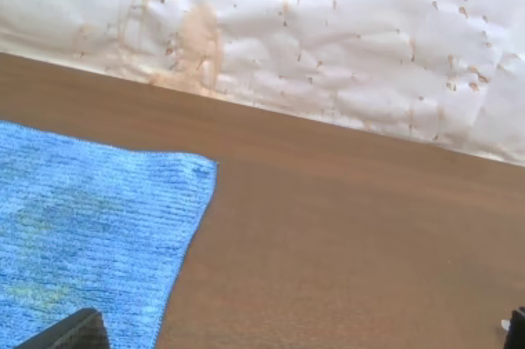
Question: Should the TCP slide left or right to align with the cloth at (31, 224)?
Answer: My answer: left.

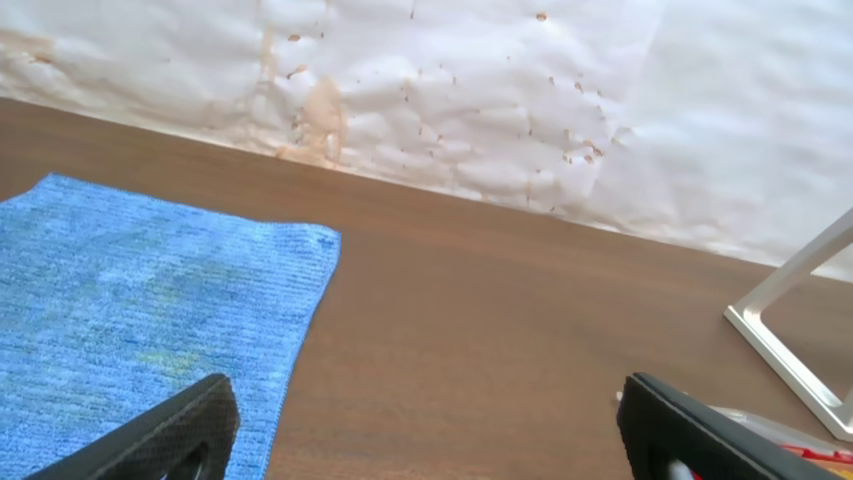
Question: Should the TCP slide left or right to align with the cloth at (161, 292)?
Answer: My answer: left.

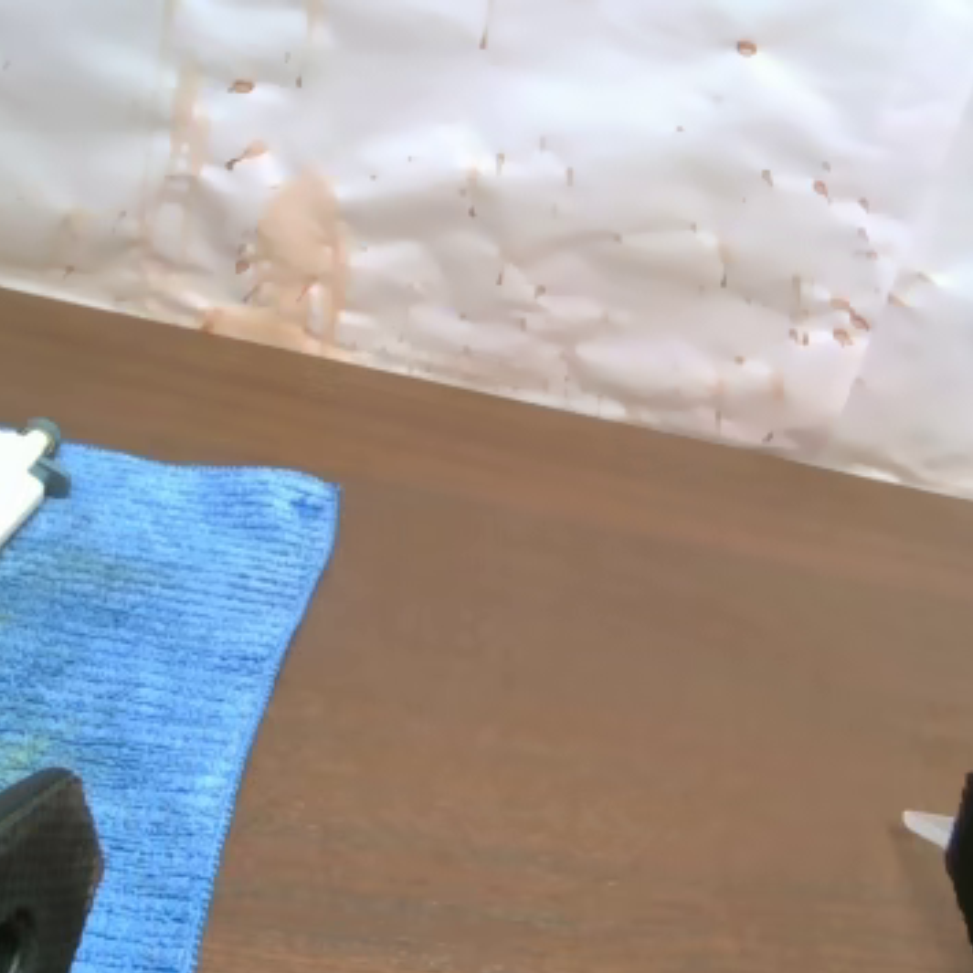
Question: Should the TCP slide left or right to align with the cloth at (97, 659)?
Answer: My answer: left.

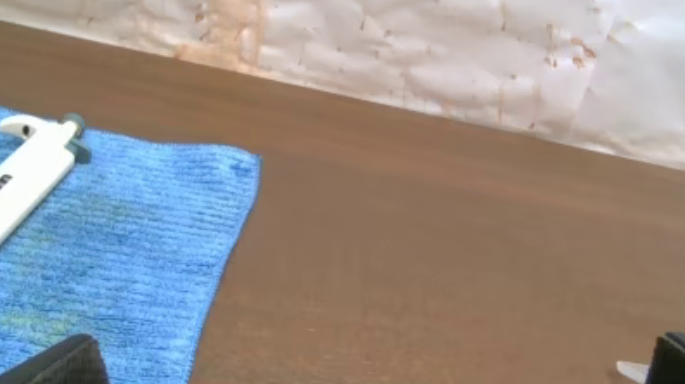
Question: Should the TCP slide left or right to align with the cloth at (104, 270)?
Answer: My answer: left.

